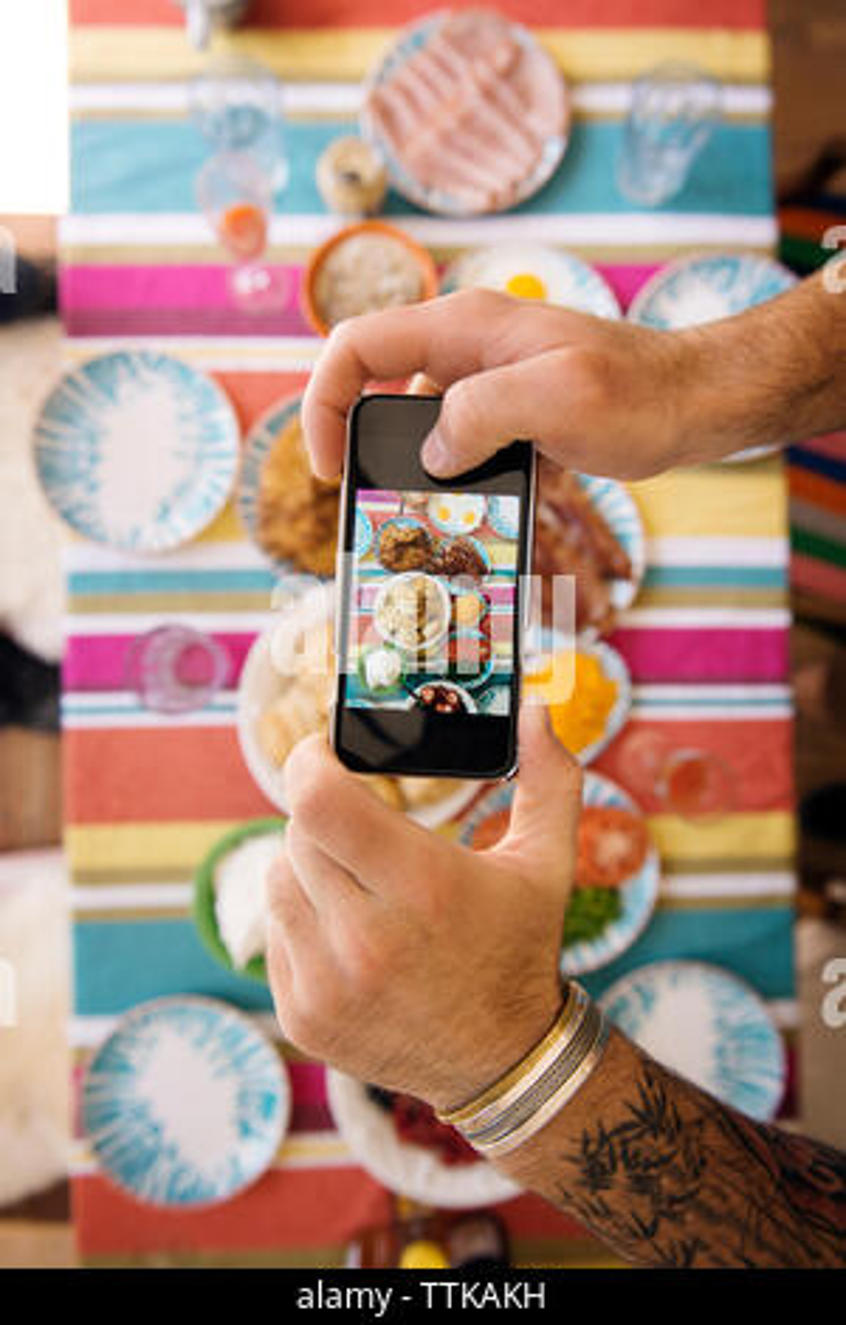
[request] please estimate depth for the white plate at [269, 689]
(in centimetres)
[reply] 119.0 centimetres
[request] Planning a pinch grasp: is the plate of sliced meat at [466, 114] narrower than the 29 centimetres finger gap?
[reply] yes
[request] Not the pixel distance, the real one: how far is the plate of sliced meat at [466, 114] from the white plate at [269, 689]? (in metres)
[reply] 0.645 metres
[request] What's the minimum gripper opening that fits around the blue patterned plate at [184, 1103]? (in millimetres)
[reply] 223 millimetres
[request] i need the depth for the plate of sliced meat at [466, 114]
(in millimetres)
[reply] 1220 millimetres
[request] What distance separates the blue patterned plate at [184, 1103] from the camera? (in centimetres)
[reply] 120.9 centimetres
